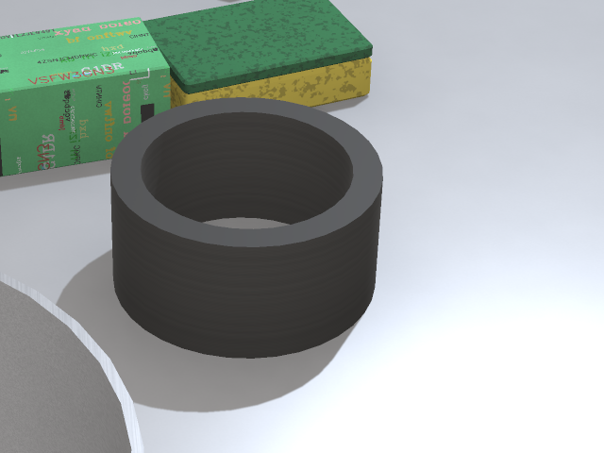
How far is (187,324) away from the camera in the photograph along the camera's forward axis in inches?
25.75

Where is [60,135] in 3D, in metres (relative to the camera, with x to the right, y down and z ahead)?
(-0.095, -0.036, 0.744)

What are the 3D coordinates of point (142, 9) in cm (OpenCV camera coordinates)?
(-7.3, -10.0, 86.3)

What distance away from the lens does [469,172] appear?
2.497 feet

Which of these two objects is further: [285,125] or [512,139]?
[512,139]

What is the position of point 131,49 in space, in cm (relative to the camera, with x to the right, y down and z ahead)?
(-6.8, -7.1, 75.3)

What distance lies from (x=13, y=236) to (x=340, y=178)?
12.7 centimetres

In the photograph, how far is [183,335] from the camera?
658mm

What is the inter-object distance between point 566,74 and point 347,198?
0.682ft

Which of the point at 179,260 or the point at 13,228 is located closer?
the point at 179,260

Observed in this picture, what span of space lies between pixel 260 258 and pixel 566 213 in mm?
159

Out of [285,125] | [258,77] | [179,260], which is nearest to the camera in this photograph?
[179,260]

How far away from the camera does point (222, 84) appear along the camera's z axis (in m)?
0.768

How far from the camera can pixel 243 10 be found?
812mm

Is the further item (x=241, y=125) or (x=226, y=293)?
(x=241, y=125)

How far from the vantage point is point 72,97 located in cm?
73.6

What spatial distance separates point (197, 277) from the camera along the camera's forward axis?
0.641 meters

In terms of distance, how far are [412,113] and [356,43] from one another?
0.125 ft

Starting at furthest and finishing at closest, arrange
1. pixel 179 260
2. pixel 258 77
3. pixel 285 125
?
1. pixel 258 77
2. pixel 285 125
3. pixel 179 260

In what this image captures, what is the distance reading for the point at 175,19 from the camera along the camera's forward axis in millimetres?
804

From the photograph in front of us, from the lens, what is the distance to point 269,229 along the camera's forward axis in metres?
0.639

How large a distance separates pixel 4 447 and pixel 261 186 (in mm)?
215

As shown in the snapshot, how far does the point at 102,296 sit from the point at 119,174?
49mm
